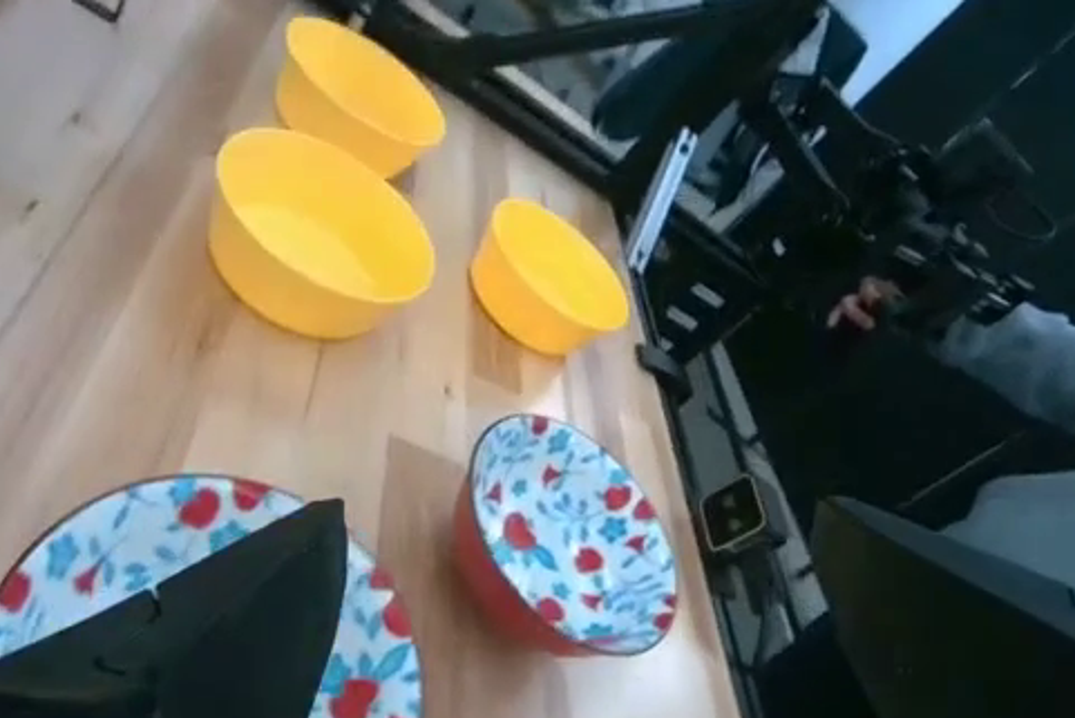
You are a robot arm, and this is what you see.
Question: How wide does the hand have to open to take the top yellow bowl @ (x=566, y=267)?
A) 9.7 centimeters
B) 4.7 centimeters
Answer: A

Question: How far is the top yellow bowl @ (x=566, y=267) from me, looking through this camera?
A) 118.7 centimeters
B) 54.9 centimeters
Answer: B

